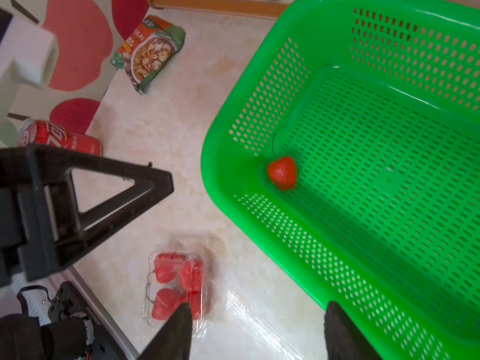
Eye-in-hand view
Question: Does the strawberry near (281,170) appear on the right-hand side relative to the gripper?
Options: Yes | No
Answer: Yes

Question: Does the green basket near (428,105) sit on the left-hand side of the gripper in this picture?
Options: Yes | No
Answer: No

Question: How much farther forward along the gripper's axis is the strawberry near (281,170) than the fingertips?
Options: 45.3 cm | 22.9 cm | 11.6 cm
Answer: 22.9 cm

Question: From the tips of the fingers, how far forward along the approach axis is the green basket near (428,105)?
Options: 13.8 cm | 23.9 cm
Answer: 23.9 cm

